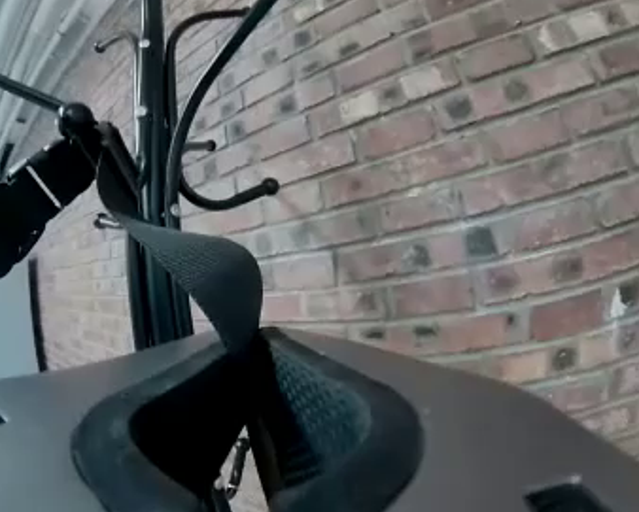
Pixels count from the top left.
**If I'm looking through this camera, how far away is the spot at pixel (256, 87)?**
47.6 cm

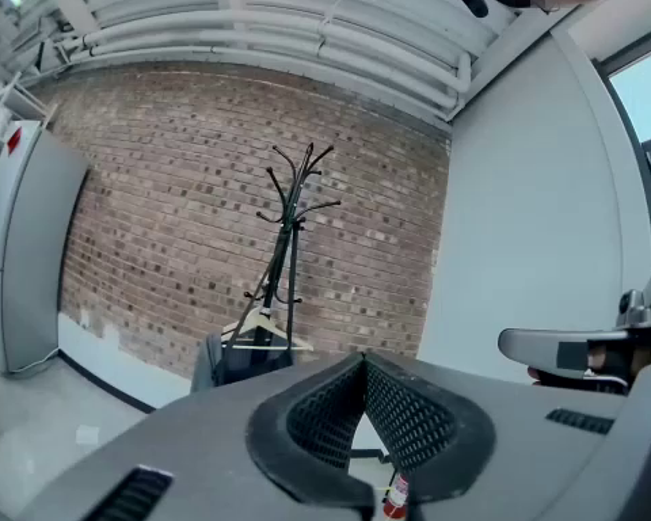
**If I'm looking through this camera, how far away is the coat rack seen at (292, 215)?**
88.0 cm

